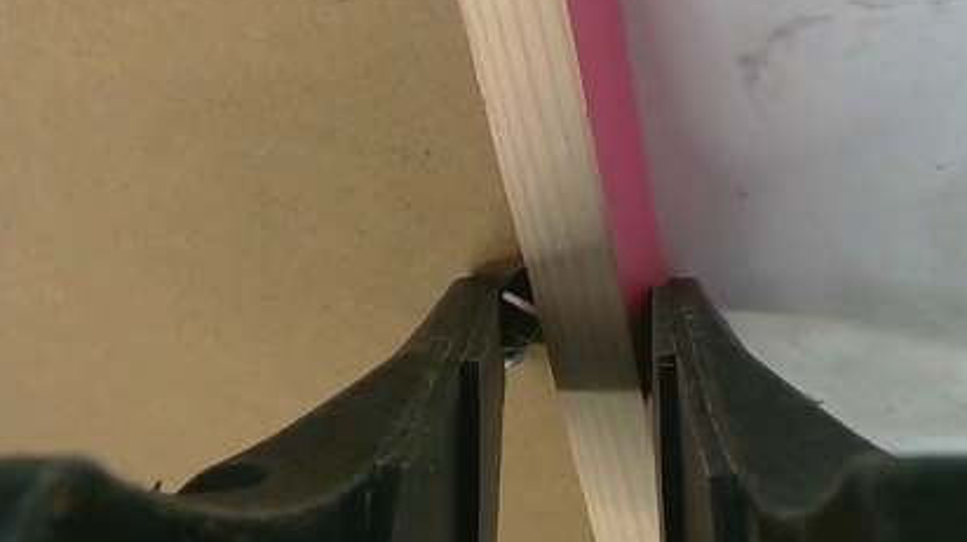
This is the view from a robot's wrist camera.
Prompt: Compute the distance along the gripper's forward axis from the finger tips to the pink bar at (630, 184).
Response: 8 millimeters

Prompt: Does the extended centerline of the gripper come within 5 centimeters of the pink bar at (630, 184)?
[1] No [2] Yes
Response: 2

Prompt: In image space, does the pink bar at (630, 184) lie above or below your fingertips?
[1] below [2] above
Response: 2

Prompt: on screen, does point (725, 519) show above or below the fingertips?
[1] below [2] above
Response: 1

